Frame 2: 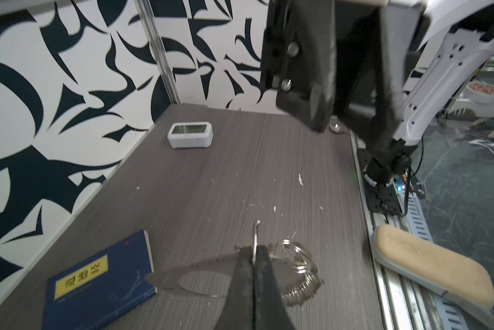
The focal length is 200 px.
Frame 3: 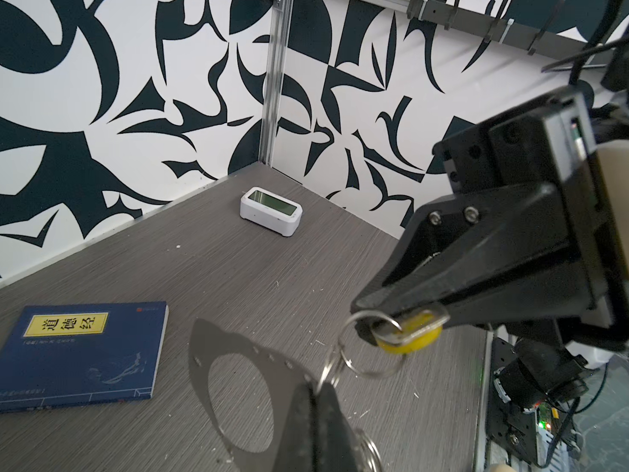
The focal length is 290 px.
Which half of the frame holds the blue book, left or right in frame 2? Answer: left
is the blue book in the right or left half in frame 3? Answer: left
